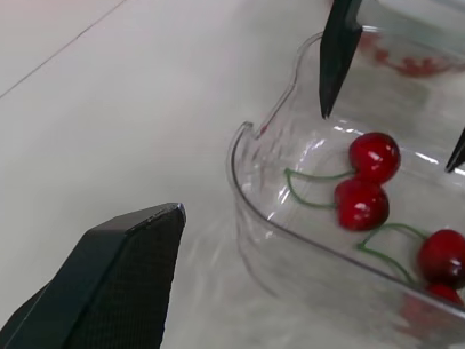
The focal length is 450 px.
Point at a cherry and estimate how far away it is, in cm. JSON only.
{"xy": [374, 155], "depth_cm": 25.7}
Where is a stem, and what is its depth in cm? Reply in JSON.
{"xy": [288, 172], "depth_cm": 27.6}
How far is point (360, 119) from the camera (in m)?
0.310
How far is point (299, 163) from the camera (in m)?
0.282
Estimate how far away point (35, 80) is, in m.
0.310
